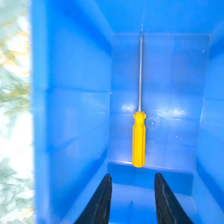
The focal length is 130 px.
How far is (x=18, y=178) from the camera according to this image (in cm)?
24.6

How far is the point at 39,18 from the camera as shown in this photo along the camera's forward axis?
0.07 m

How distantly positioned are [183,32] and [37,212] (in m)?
0.21

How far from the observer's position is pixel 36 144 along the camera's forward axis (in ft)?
0.27

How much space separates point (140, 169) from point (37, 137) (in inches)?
5.73

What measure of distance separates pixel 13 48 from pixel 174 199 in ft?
0.90

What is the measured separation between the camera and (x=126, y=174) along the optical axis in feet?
0.61

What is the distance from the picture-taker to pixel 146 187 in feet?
0.59

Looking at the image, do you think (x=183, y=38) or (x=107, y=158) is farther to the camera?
(x=107, y=158)

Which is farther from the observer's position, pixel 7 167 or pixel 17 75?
pixel 7 167

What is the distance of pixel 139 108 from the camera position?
16.7 cm

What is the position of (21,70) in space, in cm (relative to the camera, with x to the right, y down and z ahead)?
(-13.8, -6.1, 21.8)

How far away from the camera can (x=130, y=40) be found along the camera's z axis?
0.523ft

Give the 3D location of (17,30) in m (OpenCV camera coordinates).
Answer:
(-0.140, -0.116, 0.210)

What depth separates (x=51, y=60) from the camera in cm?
8.0

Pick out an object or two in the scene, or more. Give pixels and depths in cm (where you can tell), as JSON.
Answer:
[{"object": "blue bin", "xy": [79, 108]}, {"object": "screwdriver", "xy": [139, 139], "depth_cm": 15.8}]

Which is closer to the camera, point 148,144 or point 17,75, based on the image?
point 148,144

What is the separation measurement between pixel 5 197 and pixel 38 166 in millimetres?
251
